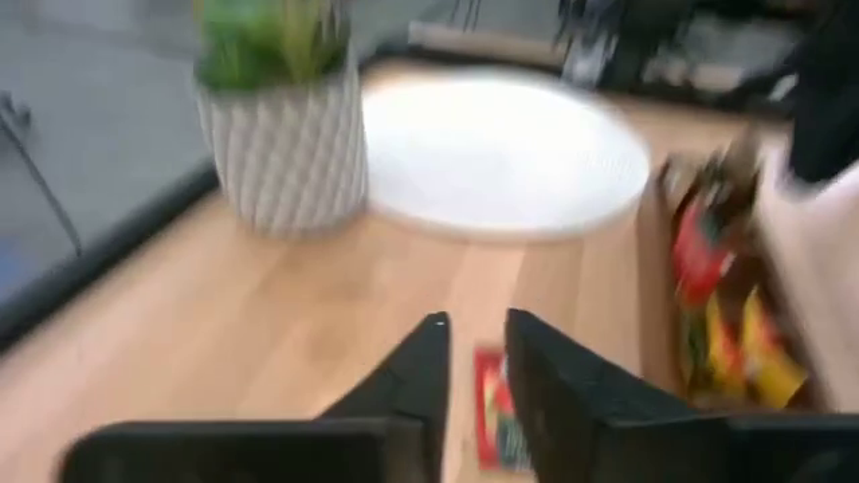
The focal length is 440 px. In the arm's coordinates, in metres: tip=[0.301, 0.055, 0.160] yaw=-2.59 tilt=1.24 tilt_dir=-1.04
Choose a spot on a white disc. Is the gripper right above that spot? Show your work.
White disc: at (505, 158)
Spot straight below the gripper: below the image
Gap right in the image ≈ 0.079 m
Gap up in the image ≈ 0.366 m
Image right, in the arm's axes = (cos(yaw), sin(yaw)) = (cos(-2.59), sin(-2.59)) = (-0.852, -0.524)
Image up, in the arm's axes = (-sin(yaw), cos(yaw)) = (0.524, -0.852)
Move = gap right * image right + gap up * image up = 0.079 * (-0.852, -0.524) + 0.366 * (0.524, -0.852) = (0.124, -0.353) m
Goal = tip + move = (0.301, 0.055) + (0.124, -0.353) = (0.425, -0.298) m
Length of the move = sqrt(0.124^2 + (-0.353)^2) = 0.374 m
Lined up (within 0.02 m)? 0.374 >= 0.02, so no
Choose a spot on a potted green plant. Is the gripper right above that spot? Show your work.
Potted green plant: at (278, 101)
Spot straight below the gripper: below the image
Gap right in the image ≈ -0.115 m
Gap up in the image ≈ 0.222 m
Image right, in the arm's axes = (cos(yaw), sin(yaw)) = (cos(-2.59), sin(-2.59)) = (-0.852, -0.524)
Image up, in the arm's axes = (-sin(yaw), cos(yaw)) = (0.524, -0.852)
Move = gap right * image right + gap up * image up = -0.115 * (-0.852, -0.524) + 0.222 * (0.524, -0.852) = (0.214, -0.129) m
Goal = tip + move = (0.301, 0.055) + (0.214, -0.129) = (0.515, -0.074) m
Length of the move = sqrt(0.214^2 + (-0.129)^2) = 0.250 m
Lined up (within 0.02 m)? 0.250 >= 0.02, so no
